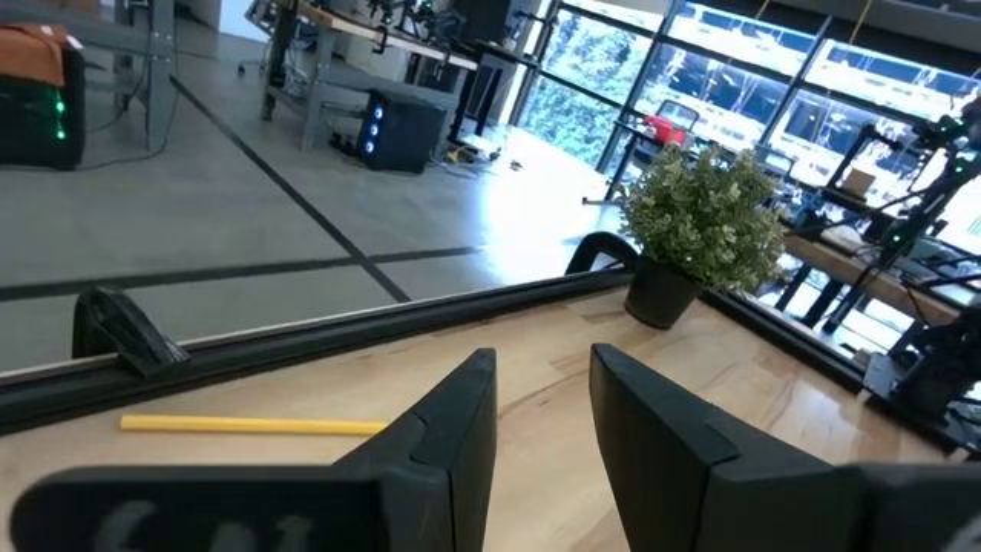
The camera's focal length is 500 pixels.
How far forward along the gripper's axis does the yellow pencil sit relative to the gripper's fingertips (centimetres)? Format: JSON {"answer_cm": 11.4}
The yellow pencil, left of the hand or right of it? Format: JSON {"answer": "left"}
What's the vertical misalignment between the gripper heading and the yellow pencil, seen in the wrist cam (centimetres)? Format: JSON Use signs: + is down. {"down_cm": 9.7}
